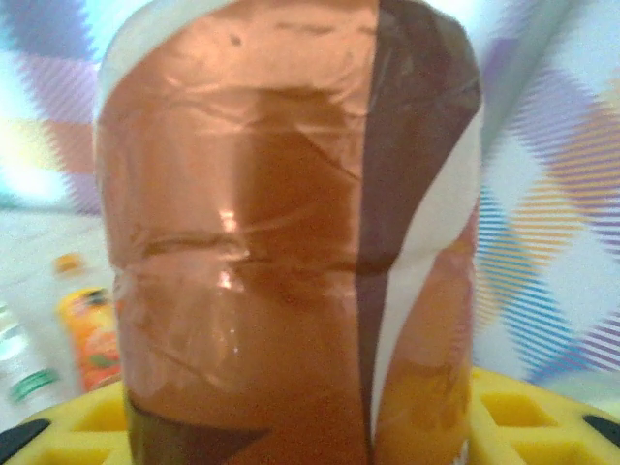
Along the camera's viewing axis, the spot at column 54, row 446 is 5.5 cm out.
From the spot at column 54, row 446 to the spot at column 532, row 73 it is 56.0 cm.
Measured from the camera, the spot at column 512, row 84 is 47.8 cm away.
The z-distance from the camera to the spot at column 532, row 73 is 46.0 cm.
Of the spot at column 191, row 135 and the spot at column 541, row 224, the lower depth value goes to the spot at column 191, row 135.
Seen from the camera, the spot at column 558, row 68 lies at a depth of 43.5 cm.
